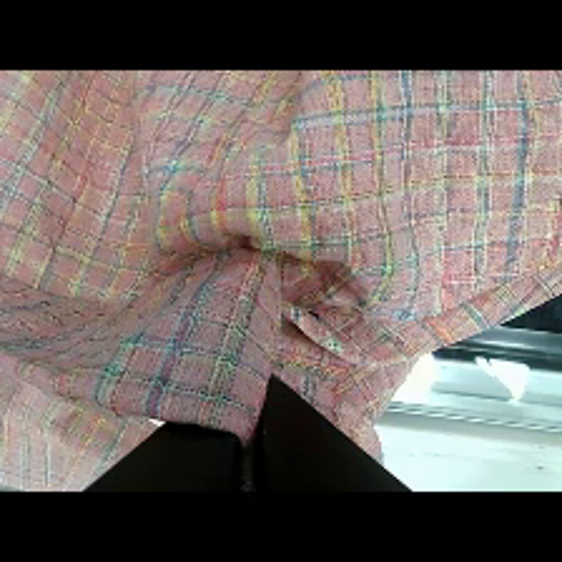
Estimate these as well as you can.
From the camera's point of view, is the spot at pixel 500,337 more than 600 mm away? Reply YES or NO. NO
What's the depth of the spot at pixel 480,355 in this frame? around 324 mm
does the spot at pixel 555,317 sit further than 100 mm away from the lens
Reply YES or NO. YES
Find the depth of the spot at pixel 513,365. around 322 mm
